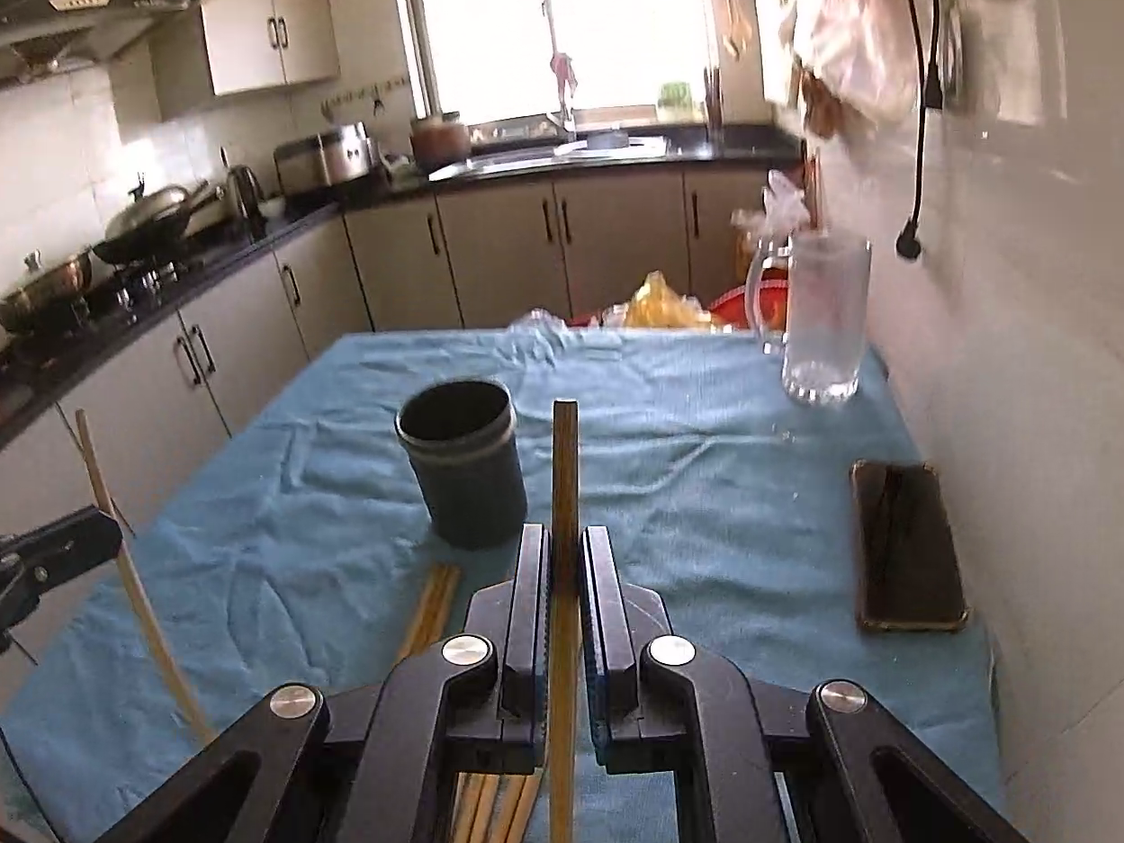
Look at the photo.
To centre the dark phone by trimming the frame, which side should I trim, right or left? left
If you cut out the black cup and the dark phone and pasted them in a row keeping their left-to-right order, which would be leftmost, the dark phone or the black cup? the black cup
